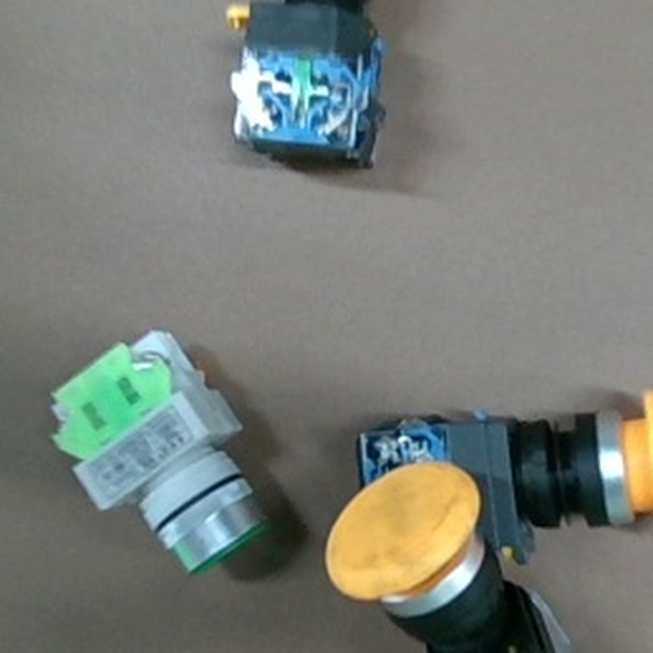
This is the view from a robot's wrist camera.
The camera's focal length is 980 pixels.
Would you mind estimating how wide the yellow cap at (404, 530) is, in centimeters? 3.7 cm.
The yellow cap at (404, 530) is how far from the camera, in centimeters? 21.4 cm.
